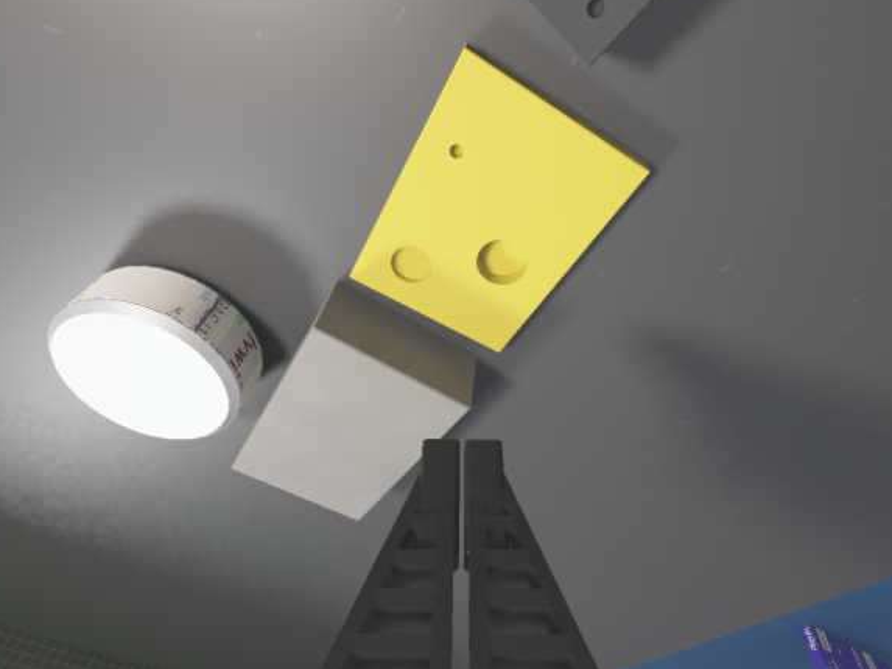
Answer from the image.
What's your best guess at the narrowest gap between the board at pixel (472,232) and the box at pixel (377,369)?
Roughly 1.0 centimetres
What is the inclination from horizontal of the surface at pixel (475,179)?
Roughly 0 deg
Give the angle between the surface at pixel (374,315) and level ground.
Roughly 90 deg
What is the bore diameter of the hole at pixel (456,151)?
Roughly 0.5 centimetres
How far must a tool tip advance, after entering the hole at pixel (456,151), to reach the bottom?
Roughly 0.4 centimetres
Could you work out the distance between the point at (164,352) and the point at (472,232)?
Roughly 14.0 centimetres
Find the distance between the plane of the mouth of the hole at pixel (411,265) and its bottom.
Roughly 0.3 centimetres
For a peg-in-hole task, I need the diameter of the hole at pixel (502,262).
Roughly 2.1 centimetres
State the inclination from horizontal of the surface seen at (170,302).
Roughly 90 deg
